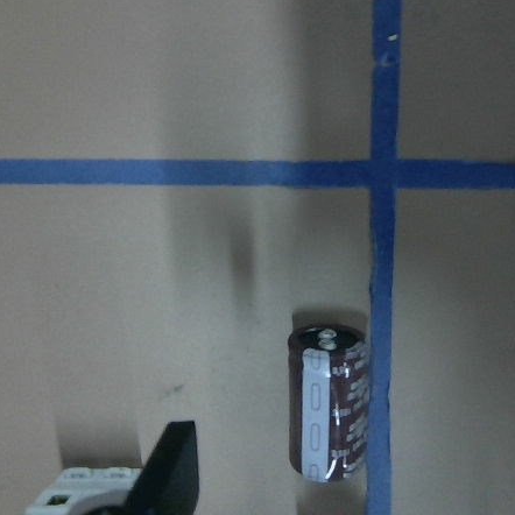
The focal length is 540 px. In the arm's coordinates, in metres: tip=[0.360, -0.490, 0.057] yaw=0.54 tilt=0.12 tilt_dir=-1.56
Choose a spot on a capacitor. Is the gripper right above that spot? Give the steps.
Capacitor: at (330, 403)
Going straight down, the gripper lands at: (355, 373)
Offset right in the picture ~ -0.010 m
Offset up in the picture ~ -0.010 m
Picture right, in the arm's axes = (cos(yaw), sin(yaw)) = (cos(0.54), sin(0.54)) = (0.858, 0.514)
Picture up, in the arm's axes = (-sin(yaw), cos(yaw)) = (-0.514, 0.858)
Move = offset right * picture right + offset up * picture up = -0.010 * (0.858, 0.514) + (-0.010) * (-0.514, 0.858) = (-0.003, -0.014) m
New position = tip + move = (0.360, -0.490) + (-0.003, -0.014) = (0.357, -0.504) m
Distance to move = sqrt((-0.003)**2 + (-0.014)**2) = 0.014 m
Lined up (within 0.02 m)? 0.014 < 0.02, so yes
